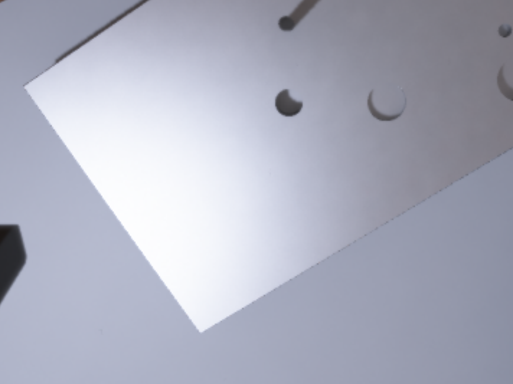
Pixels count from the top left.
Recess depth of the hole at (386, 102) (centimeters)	0.3
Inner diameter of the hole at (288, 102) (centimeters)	1.1
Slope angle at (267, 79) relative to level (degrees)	0
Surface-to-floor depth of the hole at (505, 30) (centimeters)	0.4
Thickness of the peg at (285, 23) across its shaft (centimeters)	0.5
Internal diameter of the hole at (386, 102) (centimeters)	1.5
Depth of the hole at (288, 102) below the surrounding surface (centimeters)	0.9
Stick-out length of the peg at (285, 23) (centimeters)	4.0
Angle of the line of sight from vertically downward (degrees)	16
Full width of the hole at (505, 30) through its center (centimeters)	0.5
